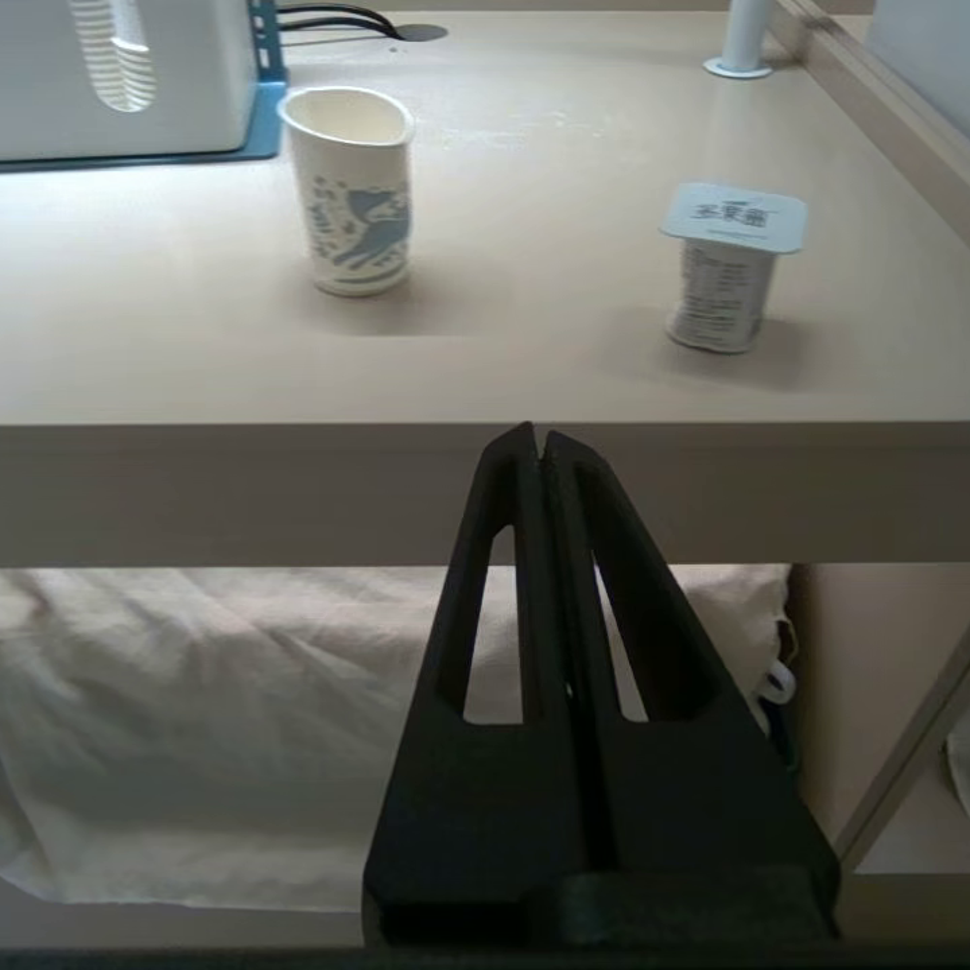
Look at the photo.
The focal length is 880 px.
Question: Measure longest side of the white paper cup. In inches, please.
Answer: 4.2

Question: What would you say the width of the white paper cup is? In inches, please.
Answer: 2.3

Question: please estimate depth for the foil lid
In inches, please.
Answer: 15.8

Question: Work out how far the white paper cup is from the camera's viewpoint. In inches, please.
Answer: 16.6

